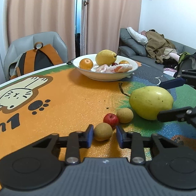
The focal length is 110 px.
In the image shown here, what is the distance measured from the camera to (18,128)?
0.162 m

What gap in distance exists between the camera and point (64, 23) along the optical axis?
1197 mm

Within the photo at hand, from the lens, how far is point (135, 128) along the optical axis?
175mm

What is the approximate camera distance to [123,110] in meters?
0.176

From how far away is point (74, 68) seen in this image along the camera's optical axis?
39.0 centimetres

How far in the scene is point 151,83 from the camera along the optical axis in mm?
315

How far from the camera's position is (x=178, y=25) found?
1.455 meters

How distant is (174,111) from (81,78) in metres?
0.264

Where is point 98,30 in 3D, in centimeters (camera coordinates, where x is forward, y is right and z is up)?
(152.6, -1.5, 105.8)

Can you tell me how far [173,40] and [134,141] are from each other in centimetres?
254.0

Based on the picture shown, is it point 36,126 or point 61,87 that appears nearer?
point 36,126

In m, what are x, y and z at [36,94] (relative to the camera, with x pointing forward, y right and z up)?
(0.253, -0.155, 0.010)

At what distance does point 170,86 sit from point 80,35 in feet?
5.473

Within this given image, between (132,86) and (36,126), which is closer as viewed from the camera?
(36,126)

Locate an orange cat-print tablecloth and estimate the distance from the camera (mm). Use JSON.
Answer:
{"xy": [64, 96], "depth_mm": 246}

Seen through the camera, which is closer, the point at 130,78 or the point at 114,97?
the point at 114,97

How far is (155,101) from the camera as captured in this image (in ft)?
0.504

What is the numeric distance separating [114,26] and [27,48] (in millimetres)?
1615
